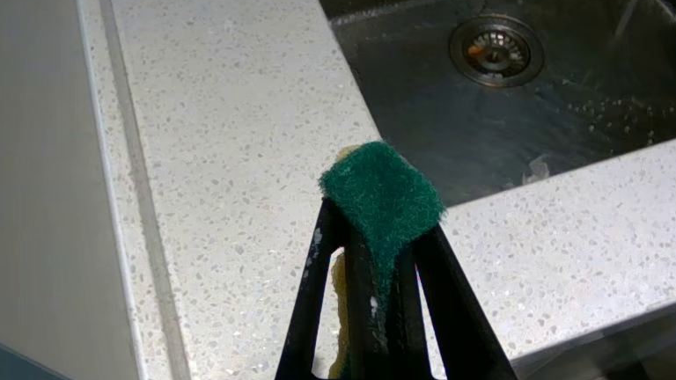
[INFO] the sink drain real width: 11.7 centimeters.
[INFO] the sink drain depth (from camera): 72.9 centimeters.
